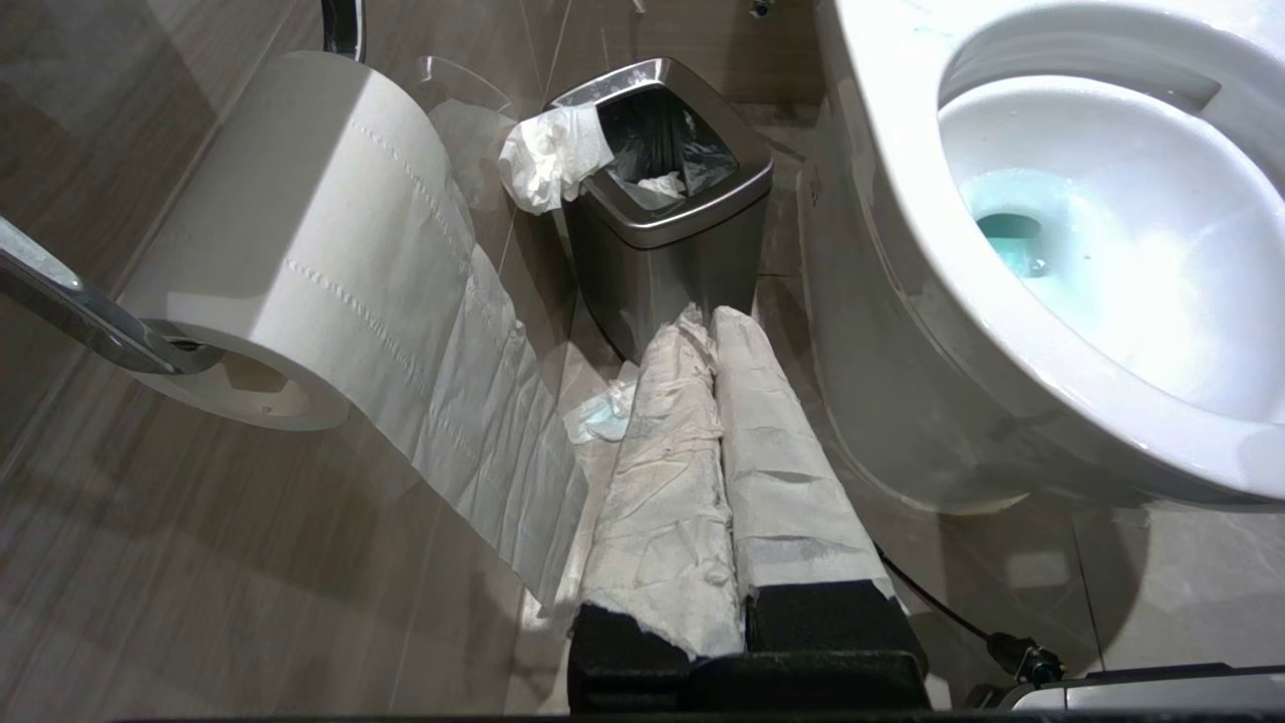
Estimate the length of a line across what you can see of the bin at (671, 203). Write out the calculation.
Actual size ≈ 27.2 cm
Edges: (637, 64), (695, 302)
Size in pixels = √((695 − 637)² + (302 − 64)²) = 245 px
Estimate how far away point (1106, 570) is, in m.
0.698
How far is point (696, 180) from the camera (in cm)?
74.9
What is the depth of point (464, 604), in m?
0.568
